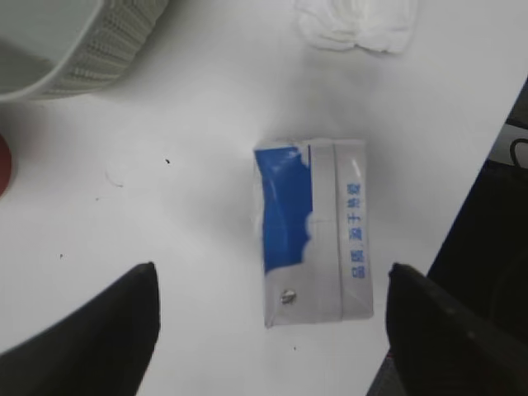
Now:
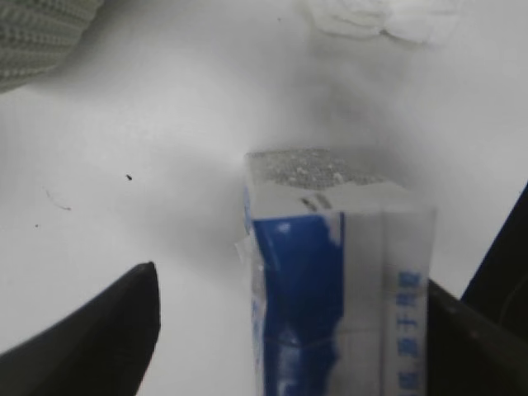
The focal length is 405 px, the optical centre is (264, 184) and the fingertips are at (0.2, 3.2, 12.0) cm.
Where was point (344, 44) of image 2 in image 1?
[329, 56]
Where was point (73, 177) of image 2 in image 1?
[125, 162]
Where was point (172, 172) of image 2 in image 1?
[199, 158]
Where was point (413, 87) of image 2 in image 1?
[383, 86]
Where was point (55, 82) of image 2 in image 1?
[115, 89]
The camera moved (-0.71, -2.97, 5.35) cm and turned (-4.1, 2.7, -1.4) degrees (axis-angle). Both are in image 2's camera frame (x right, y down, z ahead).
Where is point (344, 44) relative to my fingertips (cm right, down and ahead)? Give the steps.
In image 1: (329, 56)
Lens distortion: small
With the camera's turn undone = (329, 56) rotated by (4.1, -2.7, 1.4) degrees = (314, 26)
Shift in x = 314 − 344 = -30 px
Pixels from centre = 314 − 264 = 50 px
Depth = (focal length × move right − pixels from centre × move ahead) / shift = (405 × (-0.71) − 50 × 5.35) / (-30) = (-287.55 − 267.5) / (-30) = -555.05 / (-30) = 18.5 cm
Right of the camera = (x − centre x) × depth / focal length = (344 − 264) × 18.5 / 405 = 3.7 cm
Down from the camera = (y − centre y) × depth / focal length = (44 − 184) × 18.5 / 405 = -6.4 cm
Offset = (right, down, depth) − fingertips = (3.7, -6.4, 18.5) − (0.2, 3.2, 12.0) = (3.5, -9.6, 6.5) cm
Between the fingers? no
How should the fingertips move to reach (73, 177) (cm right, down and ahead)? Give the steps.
In image 1: (125, 162)
Lens distortion: small
With the camera's turn undone = (125, 162) rotated by (4.1, -2.7, 1.4) degrees = (103, 128)
Shift in y = 128 − 177 = -49 px
Pixels from centre = 128 − 184 = -56 px
Depth = (focal length × move down − pixels from centre × move ahead) / shift = (405 × (-2.97) − (-56) × 5.35) / (-49) = (-1202.85 − (-299.6)) / (-49) = -903.25 / (-49) = 18.4 cm
Right of the camera = (x − centre x) × depth / focal length = (73 − 264) × 18.4 / 405 = -8.7 cm
Down from the camera = (y − centre y) × depth / focal length = (177 − 184) × 18.4 / 405 = -0.3 cm
Offset = (right, down, depth) − fingertips = (-8.7, -0.3, 18.4) − (0.2, 3.2, 12.0) = (-8.9, -3.5, 6.4) cm
Between the fingers? no
